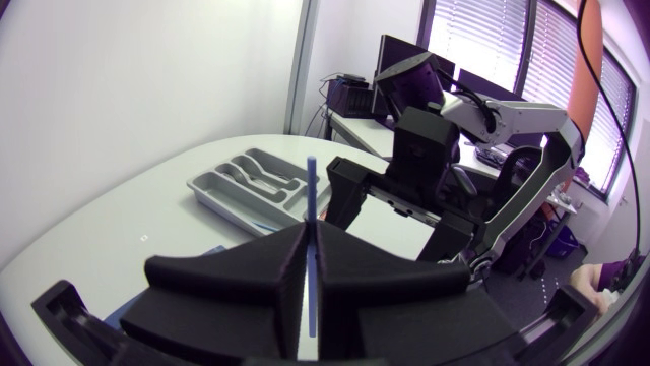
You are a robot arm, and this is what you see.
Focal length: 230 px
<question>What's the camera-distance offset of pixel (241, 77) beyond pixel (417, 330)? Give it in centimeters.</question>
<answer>89.1 cm</answer>
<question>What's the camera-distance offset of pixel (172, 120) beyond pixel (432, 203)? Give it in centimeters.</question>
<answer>49.9 cm</answer>
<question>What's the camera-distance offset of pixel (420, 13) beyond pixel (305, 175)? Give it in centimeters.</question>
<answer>100.2 cm</answer>
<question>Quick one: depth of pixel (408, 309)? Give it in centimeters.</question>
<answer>3.7 cm</answer>
